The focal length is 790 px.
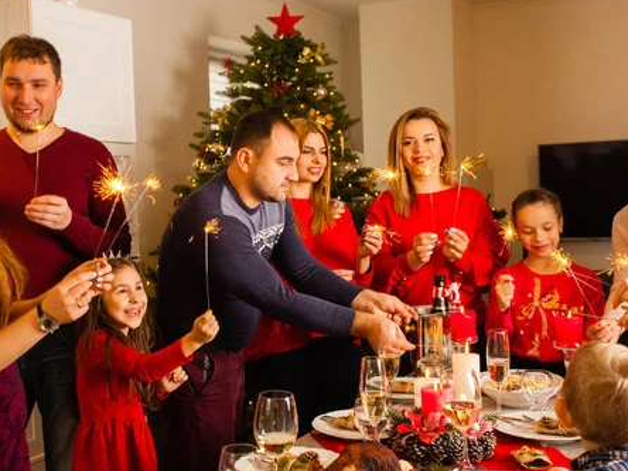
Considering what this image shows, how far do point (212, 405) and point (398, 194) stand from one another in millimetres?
1249

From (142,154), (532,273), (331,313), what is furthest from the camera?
(142,154)

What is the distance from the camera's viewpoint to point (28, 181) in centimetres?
264

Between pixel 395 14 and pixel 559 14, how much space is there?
4.54ft

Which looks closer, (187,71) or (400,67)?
(187,71)

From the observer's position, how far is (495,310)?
2.97 meters

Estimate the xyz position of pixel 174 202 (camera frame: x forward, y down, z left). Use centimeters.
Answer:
(472, -20, 84)

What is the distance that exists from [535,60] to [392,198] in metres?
4.18

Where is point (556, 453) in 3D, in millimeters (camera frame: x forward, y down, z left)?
(1903, 512, -569)

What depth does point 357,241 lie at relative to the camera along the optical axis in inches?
136

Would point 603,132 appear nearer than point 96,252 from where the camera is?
No

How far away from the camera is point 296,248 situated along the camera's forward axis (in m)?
2.86

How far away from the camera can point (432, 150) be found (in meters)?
3.21

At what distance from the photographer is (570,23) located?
677cm

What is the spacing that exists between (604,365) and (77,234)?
67.6 inches

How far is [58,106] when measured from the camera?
3.55m

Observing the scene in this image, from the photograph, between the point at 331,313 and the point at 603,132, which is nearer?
the point at 331,313

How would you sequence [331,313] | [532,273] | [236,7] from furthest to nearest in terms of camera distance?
[236,7]
[532,273]
[331,313]

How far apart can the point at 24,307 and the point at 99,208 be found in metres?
0.98

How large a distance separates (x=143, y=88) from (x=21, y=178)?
8.05 feet

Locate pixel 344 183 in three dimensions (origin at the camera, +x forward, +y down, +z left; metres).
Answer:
(4.87, -0.32, -0.19)

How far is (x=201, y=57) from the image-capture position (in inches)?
218

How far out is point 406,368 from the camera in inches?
125
